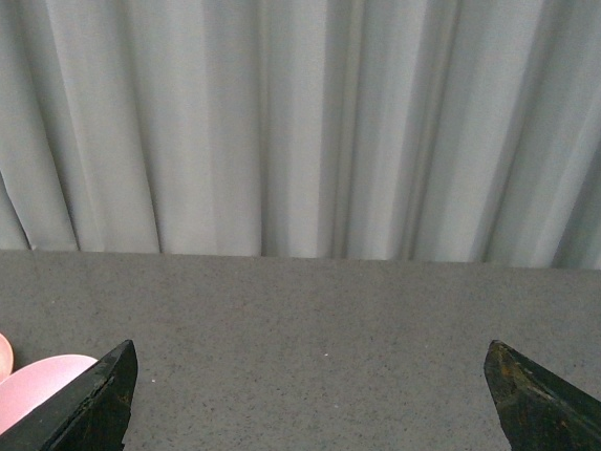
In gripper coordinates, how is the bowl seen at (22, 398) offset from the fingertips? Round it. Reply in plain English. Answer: Roughly 26 centimetres to the left, 27 centimetres down and 22 centimetres forward.
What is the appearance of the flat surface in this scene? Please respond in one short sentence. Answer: It is a dark grey surface with a few small pale specks.
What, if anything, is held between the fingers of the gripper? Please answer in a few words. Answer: Nothing is being held.
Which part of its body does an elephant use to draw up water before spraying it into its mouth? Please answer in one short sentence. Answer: An elephant uses its trunk to draw up water.
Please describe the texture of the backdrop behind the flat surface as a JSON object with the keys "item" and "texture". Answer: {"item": "grey curtain", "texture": "vertical folds"}
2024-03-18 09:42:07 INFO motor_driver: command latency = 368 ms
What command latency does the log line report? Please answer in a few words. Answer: 368 ms
